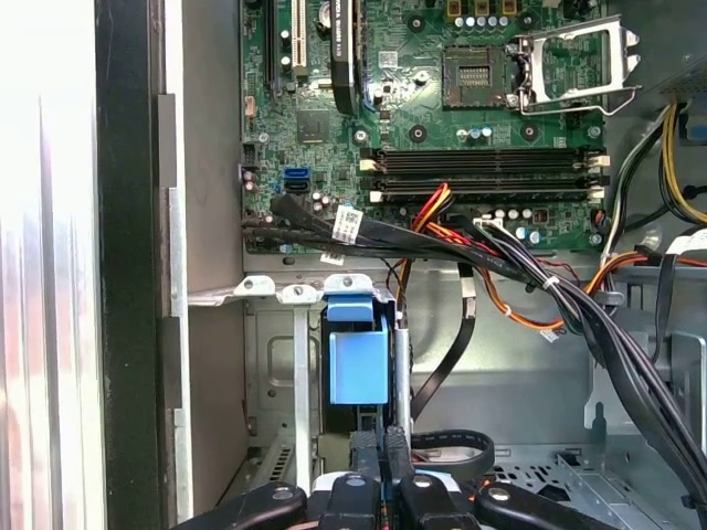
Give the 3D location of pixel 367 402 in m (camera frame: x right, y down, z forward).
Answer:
(0.006, 0.048, 0.159)

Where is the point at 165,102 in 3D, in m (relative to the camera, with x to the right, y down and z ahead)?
(-0.063, -0.057, 0.147)

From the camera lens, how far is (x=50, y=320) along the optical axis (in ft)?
1.06

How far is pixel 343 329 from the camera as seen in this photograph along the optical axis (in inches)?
6.32

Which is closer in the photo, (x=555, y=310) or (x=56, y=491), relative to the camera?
(x=555, y=310)

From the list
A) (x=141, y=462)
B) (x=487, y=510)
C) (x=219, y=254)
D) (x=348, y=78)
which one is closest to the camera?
(x=487, y=510)

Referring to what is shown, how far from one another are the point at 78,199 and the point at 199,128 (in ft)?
0.50

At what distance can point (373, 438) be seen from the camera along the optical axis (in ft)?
0.52

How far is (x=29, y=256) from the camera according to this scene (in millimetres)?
322

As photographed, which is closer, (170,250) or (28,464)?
(170,250)

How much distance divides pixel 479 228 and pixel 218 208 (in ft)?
0.52

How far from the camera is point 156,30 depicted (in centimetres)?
14.5

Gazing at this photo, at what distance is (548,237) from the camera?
0.29 m

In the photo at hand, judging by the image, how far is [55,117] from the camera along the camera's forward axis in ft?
1.04

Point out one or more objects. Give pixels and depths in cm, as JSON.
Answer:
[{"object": "disk", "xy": [358, 364], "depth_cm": 15.9}]

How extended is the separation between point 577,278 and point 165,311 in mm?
236

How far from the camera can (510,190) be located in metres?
0.28

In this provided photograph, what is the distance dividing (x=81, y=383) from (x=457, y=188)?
0.31 metres
